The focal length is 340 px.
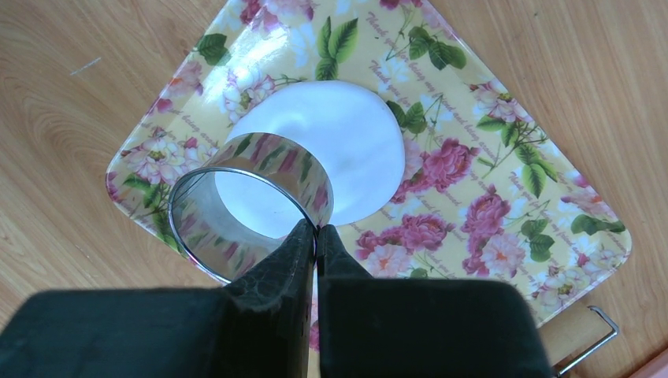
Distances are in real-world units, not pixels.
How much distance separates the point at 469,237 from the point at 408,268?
48mm

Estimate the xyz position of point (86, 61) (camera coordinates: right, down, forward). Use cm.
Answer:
(-14.7, -7.6, 20.1)

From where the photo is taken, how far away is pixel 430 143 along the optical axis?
0.21 meters

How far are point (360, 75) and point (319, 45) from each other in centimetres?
3.0

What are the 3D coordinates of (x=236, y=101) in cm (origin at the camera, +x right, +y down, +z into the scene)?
(-5.7, -5.3, 20.7)

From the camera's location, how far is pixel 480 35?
0.652 ft

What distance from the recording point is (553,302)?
245mm

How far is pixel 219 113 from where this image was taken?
0.687 feet

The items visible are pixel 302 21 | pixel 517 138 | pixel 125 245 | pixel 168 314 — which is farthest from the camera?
pixel 125 245

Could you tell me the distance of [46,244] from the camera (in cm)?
23.9

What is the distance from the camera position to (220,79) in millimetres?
203

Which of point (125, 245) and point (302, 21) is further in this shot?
point (125, 245)

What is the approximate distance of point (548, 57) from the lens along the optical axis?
0.666 ft

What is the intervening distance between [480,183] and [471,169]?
0.46 inches

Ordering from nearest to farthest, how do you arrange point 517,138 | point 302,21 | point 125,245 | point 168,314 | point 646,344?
point 168,314 < point 302,21 < point 517,138 < point 125,245 < point 646,344

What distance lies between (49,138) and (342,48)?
0.20 meters

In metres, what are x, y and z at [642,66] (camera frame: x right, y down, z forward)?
(0.191, -0.074, 0.205)

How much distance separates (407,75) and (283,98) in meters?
0.07

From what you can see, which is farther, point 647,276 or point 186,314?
point 647,276

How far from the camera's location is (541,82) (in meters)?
0.21

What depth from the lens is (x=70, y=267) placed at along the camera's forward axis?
245mm

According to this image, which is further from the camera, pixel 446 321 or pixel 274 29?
pixel 274 29

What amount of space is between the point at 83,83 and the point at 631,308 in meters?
0.42
